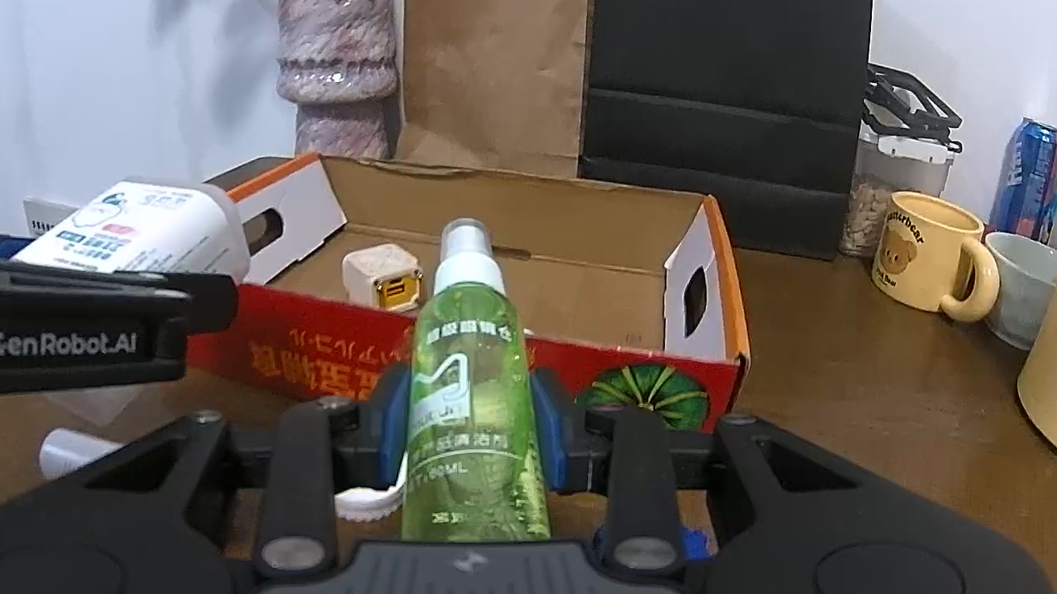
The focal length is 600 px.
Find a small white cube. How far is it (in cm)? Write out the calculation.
Position in the image: (382, 273)
Edge pixels: (342, 277), (422, 277)
Span in the image = 422 - 342 = 80 px
Real span ~ 5.6 cm
Depth = focal length * real span / span in the image = 600 * 5.6 / 80 = 42.0 cm
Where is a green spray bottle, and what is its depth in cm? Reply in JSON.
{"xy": [471, 397], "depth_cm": 12.5}
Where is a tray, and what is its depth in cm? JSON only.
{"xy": [632, 355], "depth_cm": 23.7}
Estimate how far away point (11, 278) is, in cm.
9.0
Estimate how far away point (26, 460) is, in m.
0.236
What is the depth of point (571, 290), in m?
0.439
